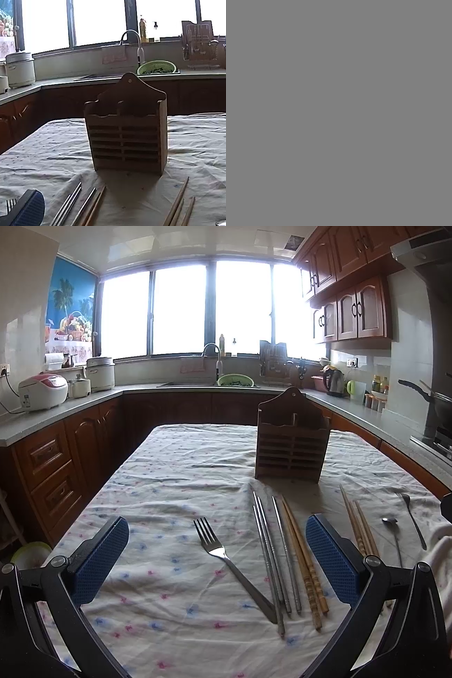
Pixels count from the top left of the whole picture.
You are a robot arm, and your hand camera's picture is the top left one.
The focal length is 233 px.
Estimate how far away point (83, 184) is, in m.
0.412
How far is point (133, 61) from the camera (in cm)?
207.8
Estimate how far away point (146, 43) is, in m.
2.012
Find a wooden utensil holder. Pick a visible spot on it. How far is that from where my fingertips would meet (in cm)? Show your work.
Where the fingertips would meet: pixel (141, 188), depth ≈ 12.9 cm
Wooden utensil holder: pixel (127, 127), depth ≈ 41.9 cm
Ahead = object depth − fingertip depth = 41.9 − 12.9 = 29.0 cm
Right of the fingertips ≈ -2.1 cm
Down from the fingertips ≈ -3.2 cm
Straight-line distance = √(ahead² + right² + down²) = √(29.0² + (-2.1)² + (-3.2)²) = 29.3 cm
